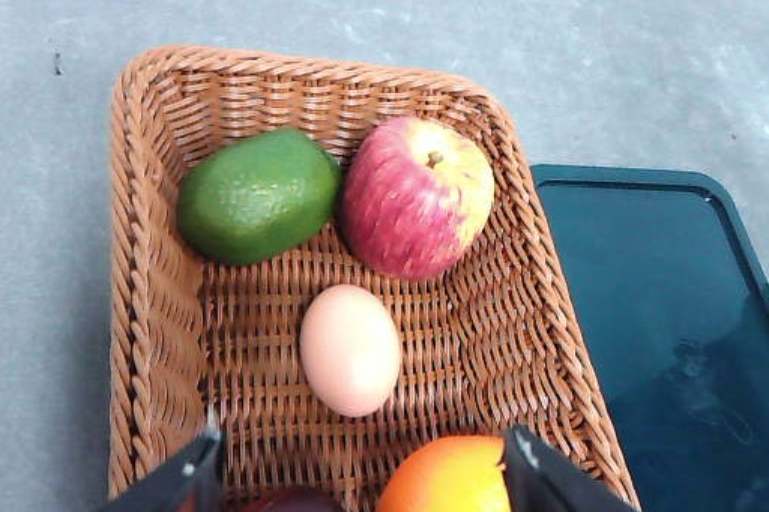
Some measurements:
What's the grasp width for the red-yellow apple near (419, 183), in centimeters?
6.6 cm
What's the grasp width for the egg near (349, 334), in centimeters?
4.4 cm
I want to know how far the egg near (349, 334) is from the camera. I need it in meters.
0.294 m
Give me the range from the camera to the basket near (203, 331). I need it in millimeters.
312 mm
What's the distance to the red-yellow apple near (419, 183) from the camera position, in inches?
11.8 in
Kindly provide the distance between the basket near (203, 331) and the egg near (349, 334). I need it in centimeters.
7.0 cm
